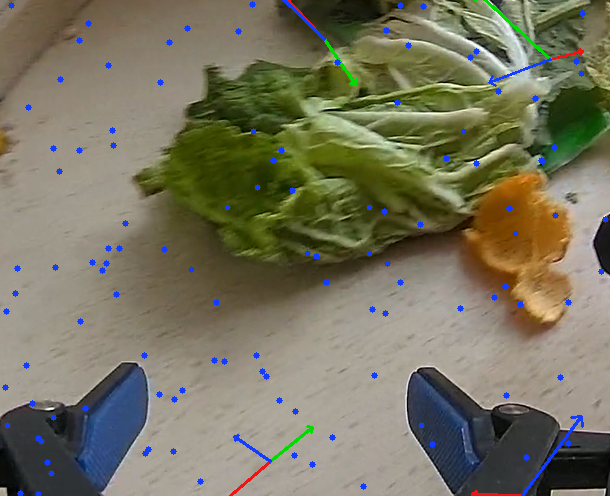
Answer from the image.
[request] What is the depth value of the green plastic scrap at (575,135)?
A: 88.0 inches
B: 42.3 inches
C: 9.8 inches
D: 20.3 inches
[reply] C: 9.8 inches
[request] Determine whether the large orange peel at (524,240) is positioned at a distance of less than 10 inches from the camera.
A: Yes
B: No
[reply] A: Yes
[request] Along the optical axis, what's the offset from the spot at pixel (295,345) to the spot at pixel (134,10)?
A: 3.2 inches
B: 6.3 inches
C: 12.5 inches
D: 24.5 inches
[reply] B: 6.3 inches
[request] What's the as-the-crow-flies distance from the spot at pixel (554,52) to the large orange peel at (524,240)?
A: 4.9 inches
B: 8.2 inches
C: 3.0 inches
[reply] A: 4.9 inches
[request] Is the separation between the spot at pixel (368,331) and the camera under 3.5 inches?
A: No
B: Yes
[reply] A: No
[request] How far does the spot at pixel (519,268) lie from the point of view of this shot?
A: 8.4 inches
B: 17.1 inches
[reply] A: 8.4 inches
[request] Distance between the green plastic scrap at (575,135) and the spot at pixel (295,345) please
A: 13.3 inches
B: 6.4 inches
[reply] B: 6.4 inches
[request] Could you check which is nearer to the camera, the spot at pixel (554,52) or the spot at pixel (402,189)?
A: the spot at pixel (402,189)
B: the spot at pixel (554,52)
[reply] A: the spot at pixel (402,189)
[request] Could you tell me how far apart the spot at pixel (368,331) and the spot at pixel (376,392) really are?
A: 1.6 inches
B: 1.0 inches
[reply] B: 1.0 inches
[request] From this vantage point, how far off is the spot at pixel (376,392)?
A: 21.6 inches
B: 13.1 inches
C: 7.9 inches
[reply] C: 7.9 inches
